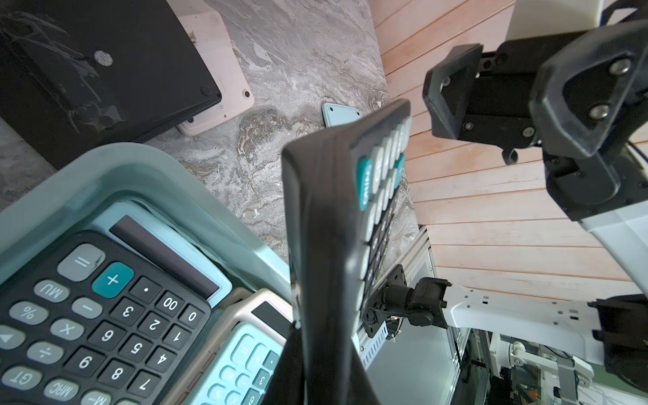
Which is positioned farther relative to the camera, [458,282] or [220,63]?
[458,282]

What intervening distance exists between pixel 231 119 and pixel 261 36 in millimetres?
153

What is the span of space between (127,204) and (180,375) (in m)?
0.140

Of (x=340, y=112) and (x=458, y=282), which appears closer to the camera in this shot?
(x=340, y=112)

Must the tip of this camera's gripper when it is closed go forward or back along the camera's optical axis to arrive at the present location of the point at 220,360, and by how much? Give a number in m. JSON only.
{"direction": "forward", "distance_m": 0.100}

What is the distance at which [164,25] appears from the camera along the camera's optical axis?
0.230 meters

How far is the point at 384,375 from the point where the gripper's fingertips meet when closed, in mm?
562

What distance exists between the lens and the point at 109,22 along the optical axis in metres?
0.202

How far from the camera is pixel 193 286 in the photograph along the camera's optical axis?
20.2 centimetres

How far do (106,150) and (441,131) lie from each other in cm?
20.5

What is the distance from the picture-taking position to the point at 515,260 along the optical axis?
64.4cm

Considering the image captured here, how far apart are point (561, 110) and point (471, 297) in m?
0.420

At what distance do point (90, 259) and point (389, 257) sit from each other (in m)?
0.552

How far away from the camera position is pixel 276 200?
1.195 ft

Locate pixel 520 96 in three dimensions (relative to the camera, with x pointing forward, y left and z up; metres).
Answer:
(0.159, -0.142, 0.073)

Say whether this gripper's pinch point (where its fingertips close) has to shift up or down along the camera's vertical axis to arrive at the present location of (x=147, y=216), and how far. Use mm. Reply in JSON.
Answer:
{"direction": "up", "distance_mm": 44}

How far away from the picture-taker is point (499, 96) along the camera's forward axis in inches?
6.53

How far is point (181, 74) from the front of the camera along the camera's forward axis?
24.0 cm

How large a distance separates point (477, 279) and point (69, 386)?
0.903 metres

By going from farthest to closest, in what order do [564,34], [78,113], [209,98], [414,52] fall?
1. [414,52]
2. [209,98]
3. [78,113]
4. [564,34]

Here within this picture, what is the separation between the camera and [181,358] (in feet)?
0.618

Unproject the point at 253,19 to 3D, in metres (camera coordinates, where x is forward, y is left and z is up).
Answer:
(0.360, 0.103, 0.280)

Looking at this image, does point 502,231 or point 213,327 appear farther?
point 502,231

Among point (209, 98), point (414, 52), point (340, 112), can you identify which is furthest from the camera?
point (414, 52)

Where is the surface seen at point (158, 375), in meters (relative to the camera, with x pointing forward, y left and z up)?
(0.175, 0.124, -0.122)

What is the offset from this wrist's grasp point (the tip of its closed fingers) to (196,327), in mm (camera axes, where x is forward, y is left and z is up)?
(102, 106, -47)

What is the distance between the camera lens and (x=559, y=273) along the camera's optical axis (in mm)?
592
